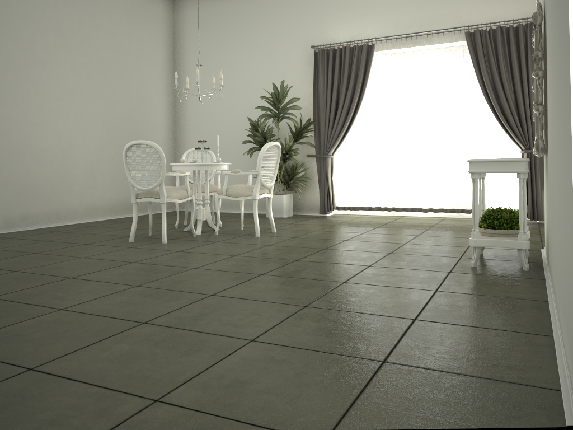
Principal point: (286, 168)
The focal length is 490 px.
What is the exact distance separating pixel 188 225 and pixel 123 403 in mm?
5107

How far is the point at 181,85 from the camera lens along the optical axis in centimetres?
909

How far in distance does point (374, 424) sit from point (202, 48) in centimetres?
815

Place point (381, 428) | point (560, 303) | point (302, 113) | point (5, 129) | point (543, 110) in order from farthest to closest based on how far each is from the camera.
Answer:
point (302, 113) > point (5, 129) > point (543, 110) > point (560, 303) > point (381, 428)

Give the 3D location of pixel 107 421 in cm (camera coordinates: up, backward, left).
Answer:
(-76, -148, 54)

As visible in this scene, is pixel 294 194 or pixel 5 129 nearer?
pixel 5 129

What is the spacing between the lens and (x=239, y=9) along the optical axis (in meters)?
8.52

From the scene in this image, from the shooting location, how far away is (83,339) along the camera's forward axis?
2209mm

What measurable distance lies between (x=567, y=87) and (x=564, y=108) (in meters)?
0.19

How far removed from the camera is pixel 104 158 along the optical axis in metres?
7.63

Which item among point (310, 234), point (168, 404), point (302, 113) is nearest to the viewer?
point (168, 404)

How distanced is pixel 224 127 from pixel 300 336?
6.72 metres

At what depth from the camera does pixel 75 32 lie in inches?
282

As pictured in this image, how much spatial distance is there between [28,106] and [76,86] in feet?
2.82

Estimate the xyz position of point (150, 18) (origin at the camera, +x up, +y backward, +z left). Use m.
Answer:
(2.60, -8.59, 2.37)

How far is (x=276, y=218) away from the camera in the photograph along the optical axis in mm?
7452

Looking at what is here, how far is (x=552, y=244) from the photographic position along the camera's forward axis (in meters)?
2.96

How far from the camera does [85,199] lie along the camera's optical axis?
23.9ft

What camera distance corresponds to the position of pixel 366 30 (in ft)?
24.7

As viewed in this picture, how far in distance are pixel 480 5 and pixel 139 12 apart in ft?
17.7

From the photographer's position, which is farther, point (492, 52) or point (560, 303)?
point (492, 52)

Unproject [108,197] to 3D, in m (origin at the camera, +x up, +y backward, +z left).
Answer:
(-0.46, -7.69, 2.77)
